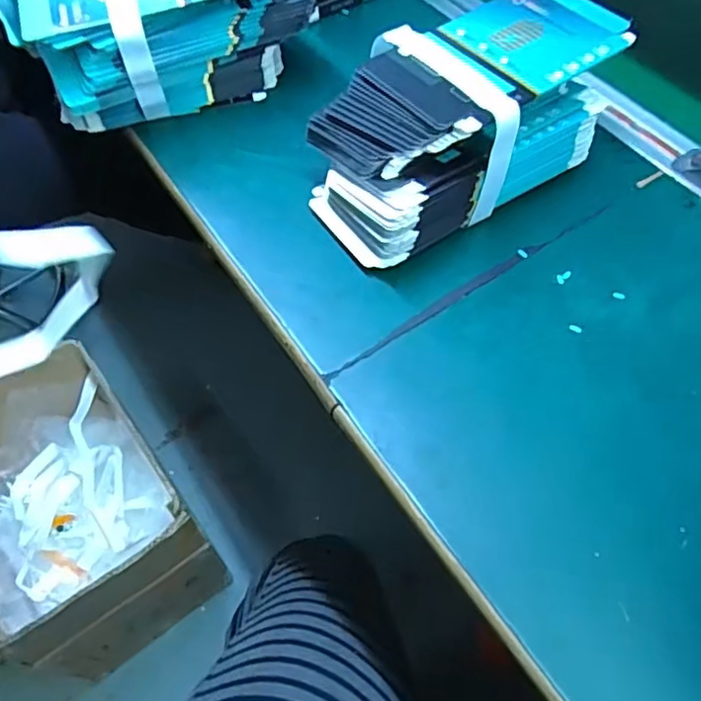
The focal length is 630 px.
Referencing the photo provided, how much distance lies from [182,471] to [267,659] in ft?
2.00

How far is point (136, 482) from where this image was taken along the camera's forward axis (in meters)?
0.93

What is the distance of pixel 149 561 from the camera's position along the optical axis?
72.1 cm

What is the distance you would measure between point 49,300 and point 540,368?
42.65 inches

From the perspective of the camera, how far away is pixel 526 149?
1.334 feet

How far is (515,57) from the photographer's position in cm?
39.6

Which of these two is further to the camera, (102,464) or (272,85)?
(102,464)

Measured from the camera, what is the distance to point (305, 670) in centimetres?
51.9

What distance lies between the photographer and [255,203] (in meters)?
0.45

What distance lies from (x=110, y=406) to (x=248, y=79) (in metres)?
0.57

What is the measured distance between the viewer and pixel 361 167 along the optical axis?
39.7 cm

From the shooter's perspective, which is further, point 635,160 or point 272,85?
point 272,85

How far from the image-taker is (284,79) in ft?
1.71

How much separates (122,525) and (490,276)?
68.0 cm

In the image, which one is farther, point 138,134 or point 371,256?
point 138,134

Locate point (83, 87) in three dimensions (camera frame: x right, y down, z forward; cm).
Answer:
(-18.9, -18.6, 44.1)

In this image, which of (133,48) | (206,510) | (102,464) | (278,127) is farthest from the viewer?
(206,510)

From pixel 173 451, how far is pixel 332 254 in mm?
795

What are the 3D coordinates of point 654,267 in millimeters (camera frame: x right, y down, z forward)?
(197, -54, 412)

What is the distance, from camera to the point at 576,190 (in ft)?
1.49

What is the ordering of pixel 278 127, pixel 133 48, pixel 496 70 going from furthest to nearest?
1. pixel 278 127
2. pixel 133 48
3. pixel 496 70

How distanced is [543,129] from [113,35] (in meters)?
0.29

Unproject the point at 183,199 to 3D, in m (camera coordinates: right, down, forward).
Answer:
(-0.122, -0.111, 0.458)
